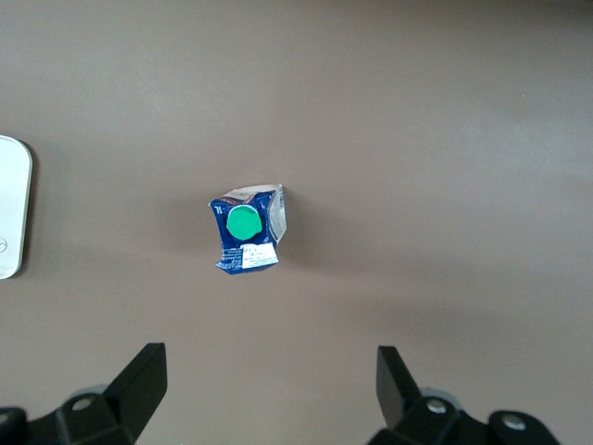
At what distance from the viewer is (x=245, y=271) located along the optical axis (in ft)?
1.169

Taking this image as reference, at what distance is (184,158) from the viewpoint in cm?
53.3

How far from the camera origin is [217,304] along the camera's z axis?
22.47 inches

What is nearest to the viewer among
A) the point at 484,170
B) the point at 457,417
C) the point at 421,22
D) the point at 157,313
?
the point at 457,417

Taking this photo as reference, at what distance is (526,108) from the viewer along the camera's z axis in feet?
1.692

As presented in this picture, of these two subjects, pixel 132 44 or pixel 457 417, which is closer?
pixel 457 417

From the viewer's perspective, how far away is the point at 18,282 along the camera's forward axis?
0.567 metres

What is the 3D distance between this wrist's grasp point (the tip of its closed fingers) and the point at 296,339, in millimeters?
435

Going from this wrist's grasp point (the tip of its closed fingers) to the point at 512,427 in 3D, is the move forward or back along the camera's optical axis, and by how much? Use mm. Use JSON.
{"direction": "back", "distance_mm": 71}

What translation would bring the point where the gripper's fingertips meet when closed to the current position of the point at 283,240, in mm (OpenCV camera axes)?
(-12, -34, 388)

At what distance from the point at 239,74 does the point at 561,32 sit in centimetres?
45.7

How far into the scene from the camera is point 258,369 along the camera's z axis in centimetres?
58.9

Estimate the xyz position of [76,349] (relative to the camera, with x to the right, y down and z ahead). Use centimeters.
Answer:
(-36.7, 20.8, 58.7)

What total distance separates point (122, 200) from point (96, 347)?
25.0 centimetres

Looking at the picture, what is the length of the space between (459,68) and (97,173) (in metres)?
0.553

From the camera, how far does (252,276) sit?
0.562 metres

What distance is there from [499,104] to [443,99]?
83mm

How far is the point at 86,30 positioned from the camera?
0.503 m

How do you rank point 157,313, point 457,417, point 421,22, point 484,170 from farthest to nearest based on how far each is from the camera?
1. point 157,313
2. point 484,170
3. point 421,22
4. point 457,417

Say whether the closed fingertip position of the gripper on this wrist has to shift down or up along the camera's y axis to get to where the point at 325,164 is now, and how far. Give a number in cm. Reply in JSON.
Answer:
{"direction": "up", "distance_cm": 14.8}

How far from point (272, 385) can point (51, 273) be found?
0.399 metres

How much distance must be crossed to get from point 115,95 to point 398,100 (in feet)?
1.350

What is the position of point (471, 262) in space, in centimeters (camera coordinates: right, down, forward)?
(26.8, 6.0, 55.5)

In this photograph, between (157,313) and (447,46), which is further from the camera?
(157,313)

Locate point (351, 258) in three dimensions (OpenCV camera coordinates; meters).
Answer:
(0.081, 0.053, 0.555)

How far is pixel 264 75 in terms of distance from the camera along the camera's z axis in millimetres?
512

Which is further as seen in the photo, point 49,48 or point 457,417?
point 49,48
